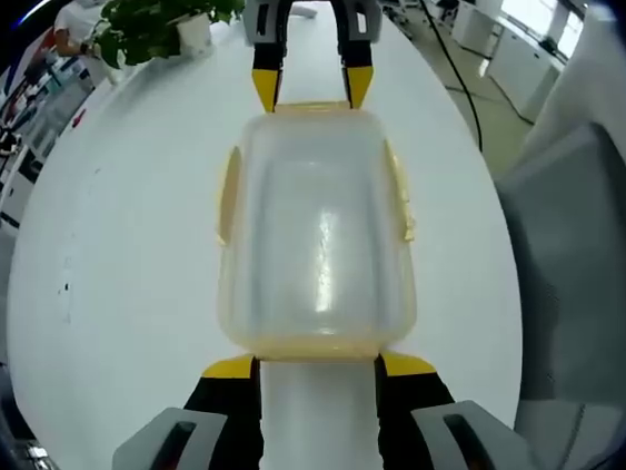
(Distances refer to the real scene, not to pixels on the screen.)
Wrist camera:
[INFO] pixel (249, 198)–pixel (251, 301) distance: 0.095 meters
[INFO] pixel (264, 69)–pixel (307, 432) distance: 0.290 meters
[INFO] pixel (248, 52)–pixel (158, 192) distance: 0.358 meters
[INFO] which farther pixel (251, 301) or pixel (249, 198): Pixel (249, 198)
